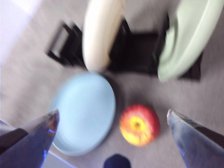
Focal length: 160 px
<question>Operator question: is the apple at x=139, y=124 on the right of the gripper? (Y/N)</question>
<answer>Y.</answer>
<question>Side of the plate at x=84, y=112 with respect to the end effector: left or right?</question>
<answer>left</answer>
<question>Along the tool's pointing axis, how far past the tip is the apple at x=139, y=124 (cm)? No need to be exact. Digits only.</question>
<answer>11</answer>
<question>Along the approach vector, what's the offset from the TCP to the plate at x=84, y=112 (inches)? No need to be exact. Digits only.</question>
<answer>9</answer>
